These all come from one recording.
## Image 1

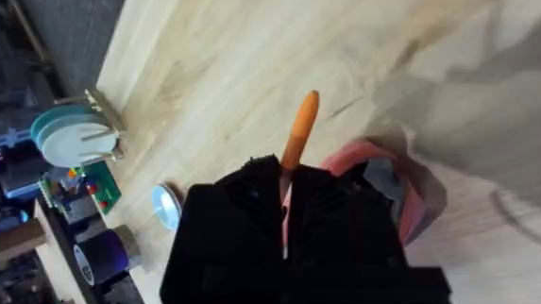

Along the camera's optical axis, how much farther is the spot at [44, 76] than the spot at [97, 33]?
107.4 cm

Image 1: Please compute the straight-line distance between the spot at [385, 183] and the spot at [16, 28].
479.2 cm

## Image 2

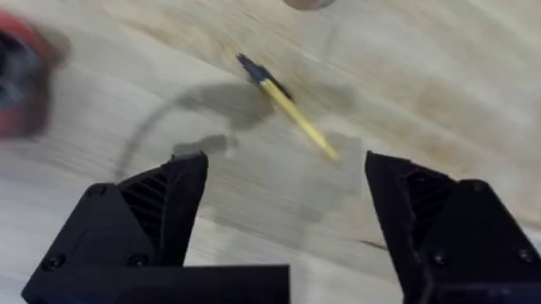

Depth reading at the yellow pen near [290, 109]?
33.1 cm

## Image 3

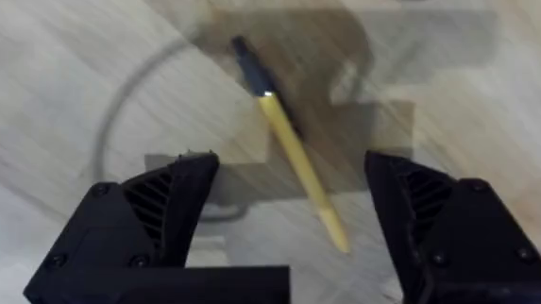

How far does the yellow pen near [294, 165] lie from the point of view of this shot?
19.2 cm

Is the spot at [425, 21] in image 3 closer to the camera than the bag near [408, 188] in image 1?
Yes

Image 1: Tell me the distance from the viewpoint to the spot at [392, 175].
25.8 cm

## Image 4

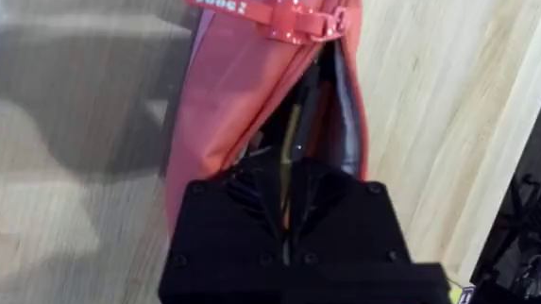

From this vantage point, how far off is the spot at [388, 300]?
9.9 cm

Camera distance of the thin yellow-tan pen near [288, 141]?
18.6 cm

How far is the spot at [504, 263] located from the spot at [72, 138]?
287.3 cm

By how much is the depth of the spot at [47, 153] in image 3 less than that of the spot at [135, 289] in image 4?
4.5 cm

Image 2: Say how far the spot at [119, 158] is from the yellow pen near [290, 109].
16.1 cm

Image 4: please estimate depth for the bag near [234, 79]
18.6 cm

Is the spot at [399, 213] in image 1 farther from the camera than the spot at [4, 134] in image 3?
Yes

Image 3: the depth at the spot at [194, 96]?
18.5 cm

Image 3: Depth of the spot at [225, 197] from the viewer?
20.5 cm

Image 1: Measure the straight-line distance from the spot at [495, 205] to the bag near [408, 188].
5.9 cm

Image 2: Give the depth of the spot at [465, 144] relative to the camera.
39.0 cm

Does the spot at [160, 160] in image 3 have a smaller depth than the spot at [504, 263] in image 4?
Yes

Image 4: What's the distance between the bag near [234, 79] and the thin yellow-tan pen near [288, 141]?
4.4 cm

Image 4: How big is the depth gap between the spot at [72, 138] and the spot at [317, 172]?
3.4 cm

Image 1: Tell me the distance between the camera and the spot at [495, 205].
23.8 cm

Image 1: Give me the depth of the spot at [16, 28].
383.8 cm

